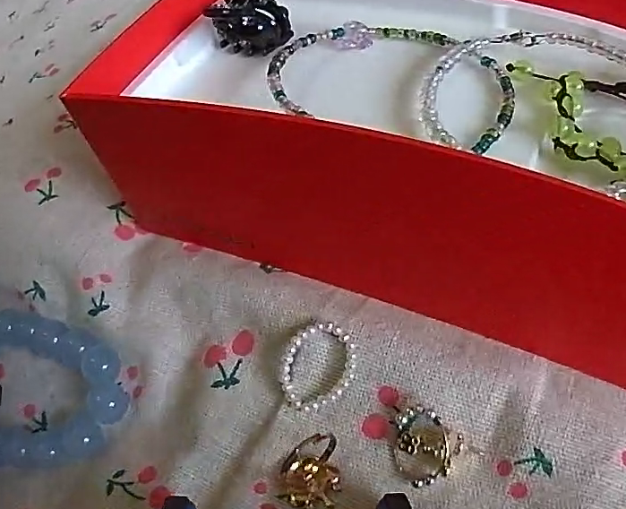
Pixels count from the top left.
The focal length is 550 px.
Prompt: For my depth test, please say which of the red box near (465, 240) and the point at (453, 356) is the farther object.
a. the red box near (465, 240)
b. the point at (453, 356)
Response: b

Prompt: is the black hair clip near (246, 12) nearer to camera compared to the point at (542, 263)
a. No
b. Yes
Response: a

Prompt: Less than 38cm from the camera: is that where the point at (140, 319) is?
a. No
b. Yes
Response: b

Prompt: Looking at this photo, would you say the point at (446, 425) is nearer to the camera than the point at (335, 81)?
a. Yes
b. No
Response: a

